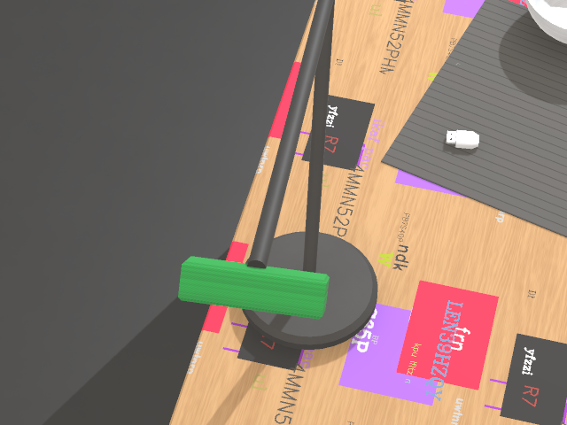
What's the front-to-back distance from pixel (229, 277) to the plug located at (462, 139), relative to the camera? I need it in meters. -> Roughly 0.59 metres
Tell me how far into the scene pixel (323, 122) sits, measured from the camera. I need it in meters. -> Roughly 1.41 metres
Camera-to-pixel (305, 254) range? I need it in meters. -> Roughly 1.51 metres
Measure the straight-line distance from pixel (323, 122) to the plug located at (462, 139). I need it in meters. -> Roughly 0.28 metres
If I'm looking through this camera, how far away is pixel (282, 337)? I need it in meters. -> Roughly 1.50 metres
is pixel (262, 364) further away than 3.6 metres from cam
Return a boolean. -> False
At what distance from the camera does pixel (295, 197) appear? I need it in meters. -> Roughly 1.62 metres
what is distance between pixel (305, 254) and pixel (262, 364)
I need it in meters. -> Roughly 0.10 metres
